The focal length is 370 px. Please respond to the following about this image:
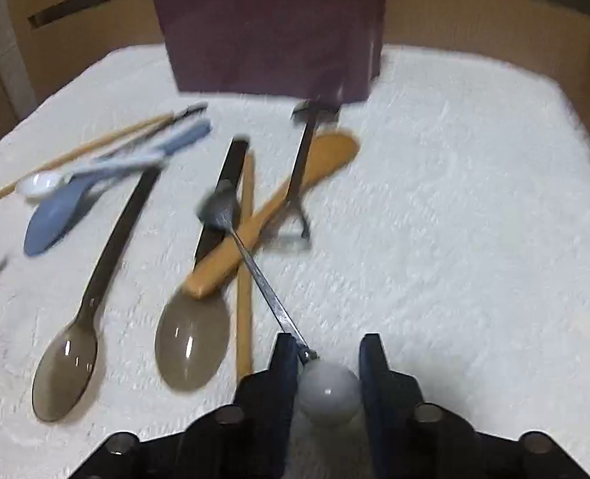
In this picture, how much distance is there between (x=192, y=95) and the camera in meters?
0.304

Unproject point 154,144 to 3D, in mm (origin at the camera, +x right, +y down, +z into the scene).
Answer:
(-105, -71, 252)

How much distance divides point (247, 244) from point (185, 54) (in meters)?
0.210

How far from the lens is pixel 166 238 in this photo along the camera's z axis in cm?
18.7

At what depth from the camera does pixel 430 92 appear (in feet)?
0.894

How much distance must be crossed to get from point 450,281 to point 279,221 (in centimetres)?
8.9

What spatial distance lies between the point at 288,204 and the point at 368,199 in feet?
0.141

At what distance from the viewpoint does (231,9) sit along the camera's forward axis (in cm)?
23.2

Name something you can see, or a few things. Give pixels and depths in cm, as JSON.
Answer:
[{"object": "wooden spatula", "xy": [270, 211], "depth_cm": 17.9}, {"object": "slim metal spoon", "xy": [275, 303], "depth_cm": 15.4}]

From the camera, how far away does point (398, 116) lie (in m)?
0.248

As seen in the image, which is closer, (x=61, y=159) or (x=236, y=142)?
(x=236, y=142)

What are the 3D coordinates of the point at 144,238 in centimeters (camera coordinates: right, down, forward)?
(-8.2, -0.1, 18.8)

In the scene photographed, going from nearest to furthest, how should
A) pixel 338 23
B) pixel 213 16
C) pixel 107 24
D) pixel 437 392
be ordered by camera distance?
pixel 437 392
pixel 338 23
pixel 213 16
pixel 107 24

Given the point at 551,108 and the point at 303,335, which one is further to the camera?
the point at 551,108

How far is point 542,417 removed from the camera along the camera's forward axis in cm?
10.4

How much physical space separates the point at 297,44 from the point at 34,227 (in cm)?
21.9

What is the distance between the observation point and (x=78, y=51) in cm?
47.5

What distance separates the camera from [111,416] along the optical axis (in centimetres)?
12.3
